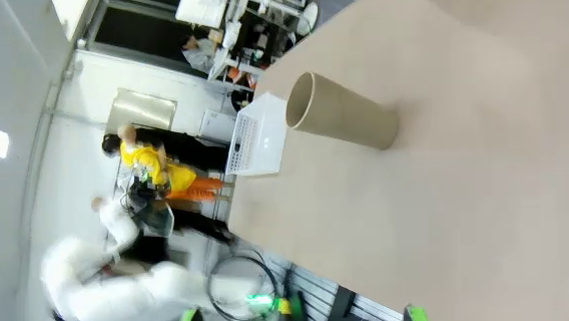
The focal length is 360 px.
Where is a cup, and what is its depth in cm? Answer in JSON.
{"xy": [339, 117], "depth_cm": 48.3}
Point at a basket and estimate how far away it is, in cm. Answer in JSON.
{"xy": [257, 136], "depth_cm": 111.3}
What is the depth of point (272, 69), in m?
1.156
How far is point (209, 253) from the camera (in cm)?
438.3
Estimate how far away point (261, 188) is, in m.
1.010
